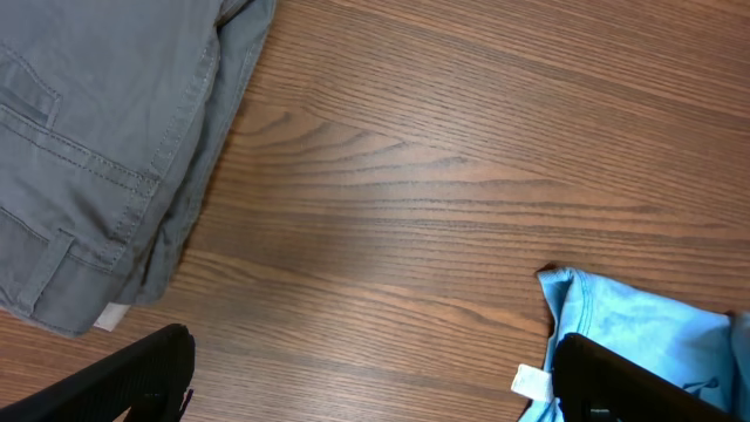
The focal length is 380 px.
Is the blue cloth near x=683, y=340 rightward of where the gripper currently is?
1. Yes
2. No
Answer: 1
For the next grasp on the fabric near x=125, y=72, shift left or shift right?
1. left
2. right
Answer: 1
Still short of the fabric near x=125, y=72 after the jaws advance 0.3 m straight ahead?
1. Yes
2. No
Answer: 2
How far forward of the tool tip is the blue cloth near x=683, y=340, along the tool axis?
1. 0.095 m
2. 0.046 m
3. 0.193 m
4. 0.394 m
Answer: 3
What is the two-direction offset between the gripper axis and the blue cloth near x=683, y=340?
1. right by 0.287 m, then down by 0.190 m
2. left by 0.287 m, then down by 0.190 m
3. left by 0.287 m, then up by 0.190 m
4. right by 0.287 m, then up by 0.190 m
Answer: 1
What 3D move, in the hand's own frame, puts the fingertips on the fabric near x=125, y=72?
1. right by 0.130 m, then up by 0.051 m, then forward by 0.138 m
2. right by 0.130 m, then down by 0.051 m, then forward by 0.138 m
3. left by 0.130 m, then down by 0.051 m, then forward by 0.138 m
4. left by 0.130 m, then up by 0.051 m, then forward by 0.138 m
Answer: 4
